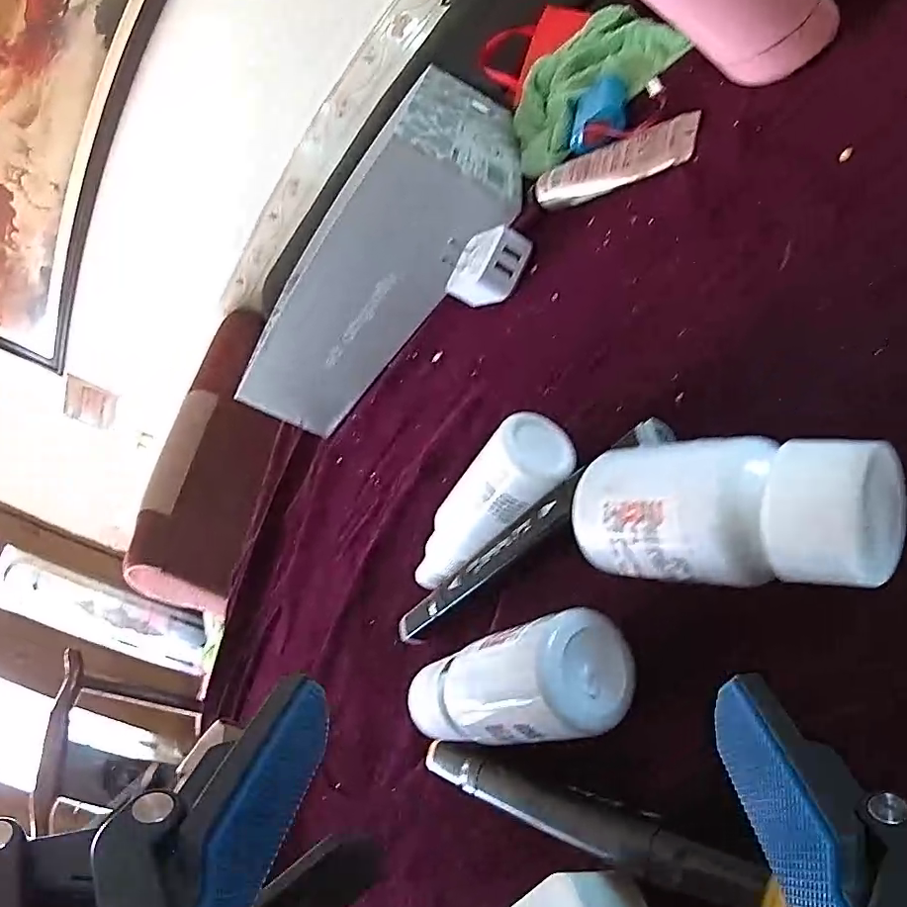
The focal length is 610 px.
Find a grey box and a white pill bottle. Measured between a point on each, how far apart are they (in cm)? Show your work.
Grey box: pixel (440, 177), depth ≈ 32.3 cm
White pill bottle: pixel (726, 512), depth ≈ 12.2 cm
Offset in the image plane ≈ 22.6 cm
Depth offset = 32.3 - 12.2 = 20.1 cm
Straight-line distance = √(offset in the image plane² + depth offset²) = √(22.6² + 20.1²) = 30.2 cm
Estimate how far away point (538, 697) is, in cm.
14.3
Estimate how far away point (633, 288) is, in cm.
23.0
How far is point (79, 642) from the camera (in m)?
2.596
